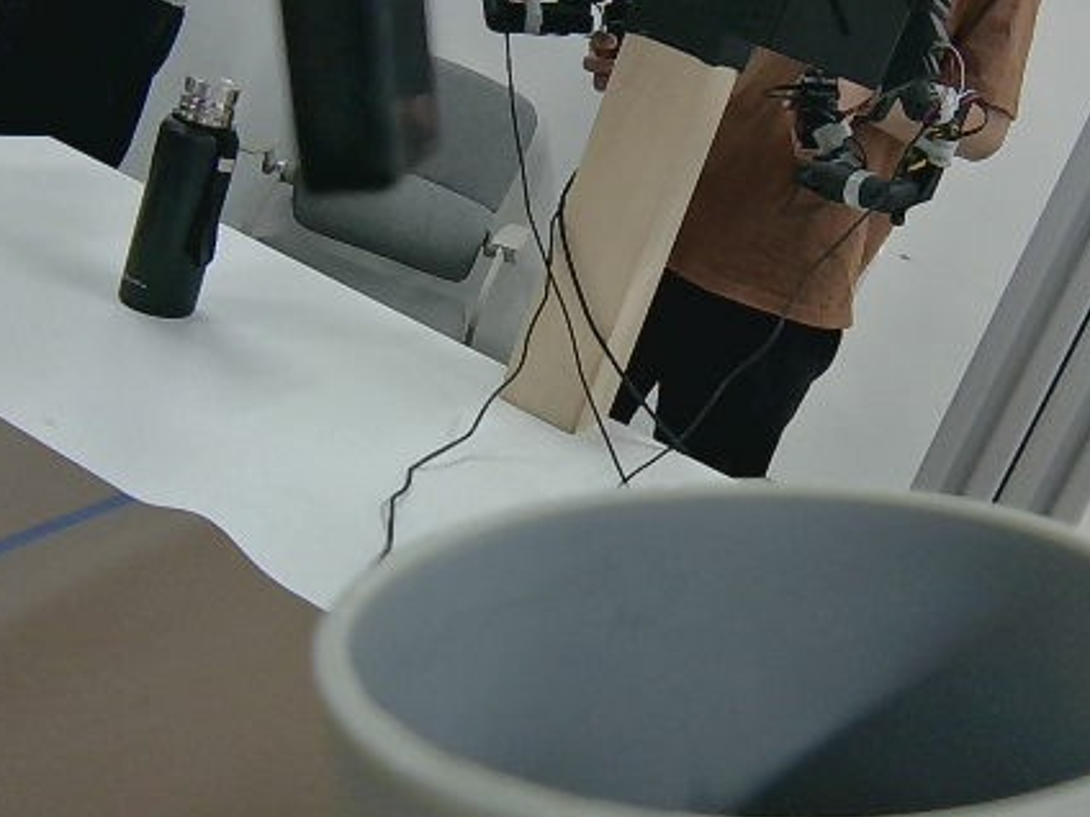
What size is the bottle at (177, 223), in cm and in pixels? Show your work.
Actual size: about 22.7 cm
Edges: (154, 317), (213, 82)
Apparent size = sqrt((213 - 154)^2 + (317 - 82)^2) = 242 px
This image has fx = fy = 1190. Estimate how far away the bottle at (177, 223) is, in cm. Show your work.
Depth = focal length * actual size / apparent size = 1190 * 22.7 / 242 = 111.6 cm
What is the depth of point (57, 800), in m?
0.44
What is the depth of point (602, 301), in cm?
118.9
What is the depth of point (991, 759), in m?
0.14
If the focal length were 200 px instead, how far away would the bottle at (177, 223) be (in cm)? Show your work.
Depth = focal length * actual size / apparent size = 200 * 22.7 / 242 = 18.8 cm
